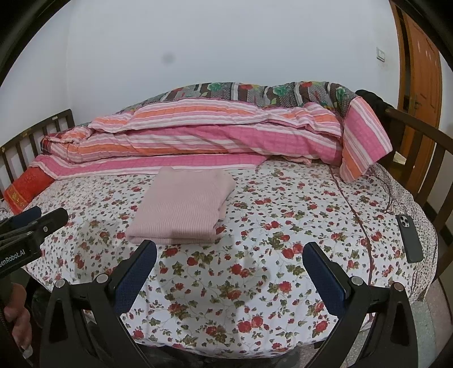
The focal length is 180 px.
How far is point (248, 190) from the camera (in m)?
0.467
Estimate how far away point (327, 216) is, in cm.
36.2
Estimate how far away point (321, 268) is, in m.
0.084
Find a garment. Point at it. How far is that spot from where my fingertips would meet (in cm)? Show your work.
Where the fingertips would meet: at (231, 241), depth ≈ 12.9 cm
Garment: at (181, 207), depth ≈ 33.4 cm
Ahead = object depth − fingertip depth = 33.4 − 12.9 = 20.5 cm
Right of the fingertips ≈ -9.6 cm
Down from the fingertips ≈ -0.9 cm
Distance = √(ahead² + right² + down²) = √(20.5² + (-9.6)² + (-0.9)²) = 22.7 cm
